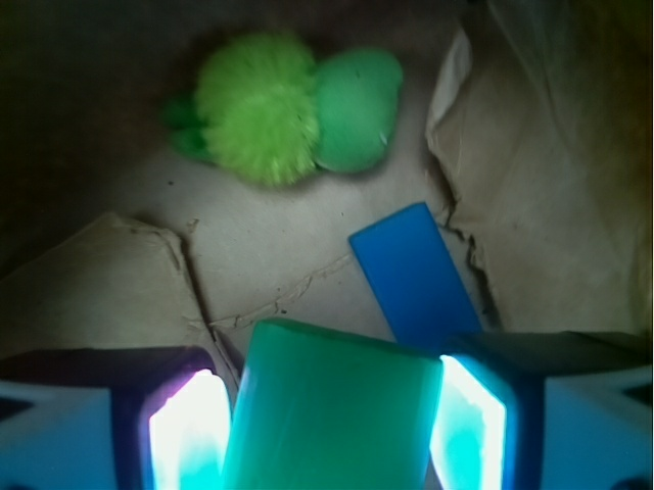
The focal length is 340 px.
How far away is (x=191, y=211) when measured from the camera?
125 mm

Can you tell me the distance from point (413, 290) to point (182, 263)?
84 mm

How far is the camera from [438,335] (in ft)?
0.39

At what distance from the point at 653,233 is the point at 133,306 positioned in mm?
210

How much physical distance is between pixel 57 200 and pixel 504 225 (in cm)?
16.7

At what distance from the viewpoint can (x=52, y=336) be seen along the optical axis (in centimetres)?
12.4

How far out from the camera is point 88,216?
123 millimetres

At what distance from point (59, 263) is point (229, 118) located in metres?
0.09

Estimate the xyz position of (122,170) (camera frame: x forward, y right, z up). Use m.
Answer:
(0.121, -0.069, 0.029)

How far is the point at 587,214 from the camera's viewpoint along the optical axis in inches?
4.94

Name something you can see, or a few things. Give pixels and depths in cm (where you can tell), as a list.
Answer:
- blue block (415, 277): 11.8 cm
- fuzzy plush toy (281, 106): 9.3 cm
- green block (328, 407)

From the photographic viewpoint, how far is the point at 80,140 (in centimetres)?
11.3

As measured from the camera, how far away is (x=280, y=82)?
0.09 m

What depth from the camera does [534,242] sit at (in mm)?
126

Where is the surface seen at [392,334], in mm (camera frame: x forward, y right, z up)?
(123, 30, -31)
